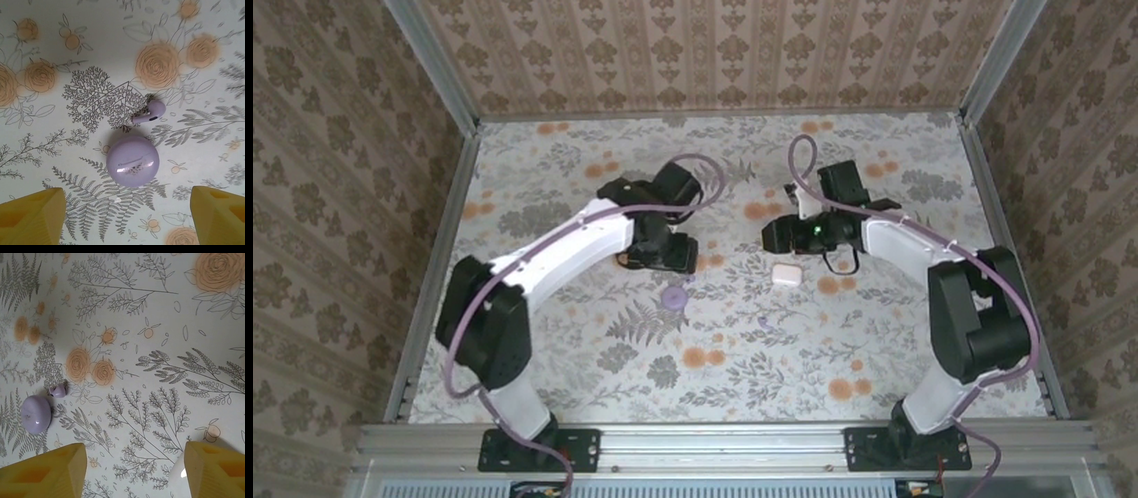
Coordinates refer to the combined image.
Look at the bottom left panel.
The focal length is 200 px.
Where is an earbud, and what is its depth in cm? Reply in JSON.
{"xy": [58, 389], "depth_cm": 23.5}
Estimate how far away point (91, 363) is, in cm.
22.2
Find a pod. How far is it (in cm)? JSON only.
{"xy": [36, 414], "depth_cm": 24.1}
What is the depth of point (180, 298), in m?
0.169
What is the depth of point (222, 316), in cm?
15.0
